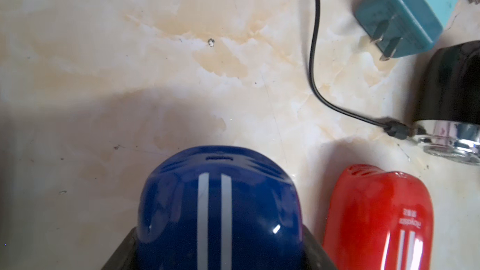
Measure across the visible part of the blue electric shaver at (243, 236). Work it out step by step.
Real size ≈ 5.2 cm
Edges: (136, 236), (303, 236)
Apparent size = 303 - 136 = 167 px
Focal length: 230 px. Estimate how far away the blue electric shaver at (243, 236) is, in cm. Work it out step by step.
Depth = focal length × real size / apparent size = 230 × 5.2 / 167 = 7.2 cm
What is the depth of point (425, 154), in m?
0.16
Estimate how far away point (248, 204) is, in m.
0.07
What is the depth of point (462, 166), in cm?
17.4
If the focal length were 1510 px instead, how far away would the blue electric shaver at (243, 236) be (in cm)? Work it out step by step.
Depth = focal length × real size / apparent size = 1510 × 5.2 / 167 = 47.0 cm
